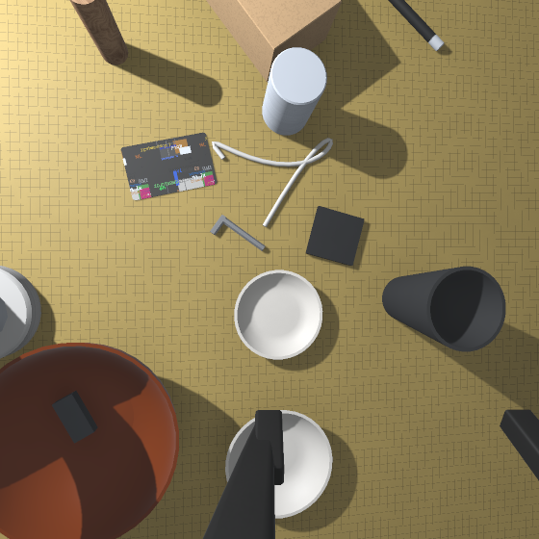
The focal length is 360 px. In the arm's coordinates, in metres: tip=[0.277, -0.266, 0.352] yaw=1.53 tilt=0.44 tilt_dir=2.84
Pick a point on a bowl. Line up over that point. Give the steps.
Bowl: pixel (278, 315)
Where the gripper would land: (272, 311)
Error right in the image ≈ 0.007 m
Error up in the image ≈ -0.004 m
Image right, in the arm's axes = (cos(yaw), sin(yaw)) = (cos(1.53), sin(1.53)) = (0.041, 0.999)
Image up, in the arm's axes = (-sin(yaw), cos(yaw)) = (-0.999, 0.041)
Move = error right · image right + error up · image up = 0.007 · (0.041, 0.999) + (-0.004) · (-0.999, 0.041) = (0.004, 0.007) m
New position = tip + move = (0.277, -0.266) + (0.004, 0.007) = (0.281, -0.259) m
Length of the move = √(0.004² + 0.007²) = 0.008 m
Already lined up (within 0.02 m)? 0.008 < 0.02, so yes
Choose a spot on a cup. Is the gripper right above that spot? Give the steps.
Cup: pixel (453, 306)
Where the gripper would land: (272, 311)
Error right in the image ≈ 0.171 m
Error up in the image ≈ 0.007 m
Image right, in the arm's axes = (cos(yaw), sin(yaw)) = (cos(1.53), sin(1.53)) = (0.041, 0.999)
Image up, in the arm's axes = (-sin(yaw), cos(yaw)) = (-0.999, 0.041)
Move = error right · image right + error up · image up = 0.171 · (0.041, 0.999) + 0.007 · (-0.999, 0.041) = (0.000, 0.171) m
New position = tip + move = (0.277, -0.266) + (0.000, 0.171) = (0.277, -0.095) m
Length of the move = √(0.000² + 0.171²) = 0.171 m
Lined up (within 0.02 m)? 0.171 ≥ 0.02, so no
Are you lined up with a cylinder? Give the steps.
Cylinder: pixel (293, 89)
Where the gripper would land: (272, 311)
Error right in the image ≈ 0.010 m
Error up in the image ≈ 0.197 m
Image right, in the arm's axes = (cos(yaw), sin(yaw)) = (cos(1.53), sin(1.53)) = (0.041, 0.999)
Image up, in the arm's axes = (-sin(yaw), cos(yaw)) = (-0.999, 0.041)
Move = error right · image right + error up · image up = 0.010 · (0.041, 0.999) + 0.197 · (-0.999, 0.041) = (-0.196, 0.018) m
New position = tip + move = (0.277, -0.266) + (-0.196, 0.018) = (0.081, -0.248) m
Length of the move = √((-0.196)² + 0.018²) = 0.197 m
Lined up (within 0.02 m)? 0.197 ≥ 0.02, so no
